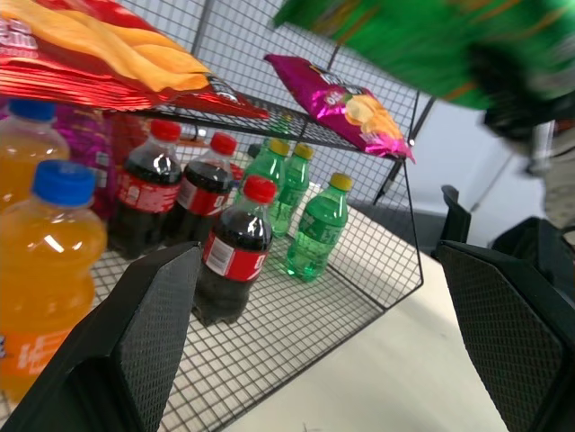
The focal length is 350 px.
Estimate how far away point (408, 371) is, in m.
0.417
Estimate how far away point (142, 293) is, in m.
0.067
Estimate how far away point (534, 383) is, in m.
0.064
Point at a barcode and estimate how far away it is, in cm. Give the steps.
Position in the image: (220, 256)
Endpoints: (209, 252), (230, 261)
Apparent span = √((230 - 209)² + (261 - 252)²) = 23 px
True span ≈ 2.2 cm
Distance from the camera = focal length · true span / apparent span = 350 · 2.2 / 23 = 33.5 cm
